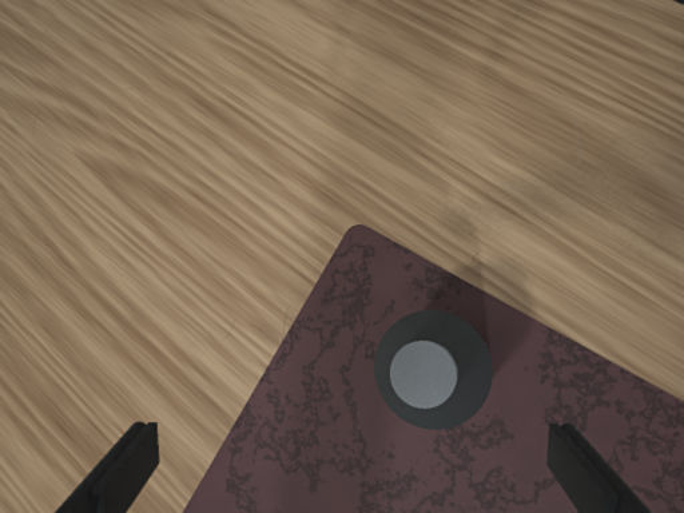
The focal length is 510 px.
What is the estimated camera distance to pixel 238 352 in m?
0.409

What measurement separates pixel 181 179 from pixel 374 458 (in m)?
0.280

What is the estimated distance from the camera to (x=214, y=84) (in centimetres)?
45.4

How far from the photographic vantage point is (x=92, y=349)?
44.6cm

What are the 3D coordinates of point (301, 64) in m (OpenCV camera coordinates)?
(-0.034, -0.162, 0.433)

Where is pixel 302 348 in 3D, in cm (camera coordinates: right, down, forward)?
(-3.0, 7.1, 39.5)

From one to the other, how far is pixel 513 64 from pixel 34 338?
0.470 meters

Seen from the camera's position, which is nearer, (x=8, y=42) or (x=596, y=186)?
(x=596, y=186)

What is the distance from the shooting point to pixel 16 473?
44.7 centimetres

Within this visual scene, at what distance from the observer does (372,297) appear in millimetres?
386

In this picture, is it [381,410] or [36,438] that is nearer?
[381,410]

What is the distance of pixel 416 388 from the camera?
0.762ft

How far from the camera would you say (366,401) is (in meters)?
0.375

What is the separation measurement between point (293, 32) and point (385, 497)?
1.241 ft

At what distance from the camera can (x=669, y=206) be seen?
1.125 ft

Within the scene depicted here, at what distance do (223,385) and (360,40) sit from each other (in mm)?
302

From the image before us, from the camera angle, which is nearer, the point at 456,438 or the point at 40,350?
the point at 456,438

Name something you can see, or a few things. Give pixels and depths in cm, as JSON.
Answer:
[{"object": "bottle", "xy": [433, 369], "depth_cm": 23.1}]
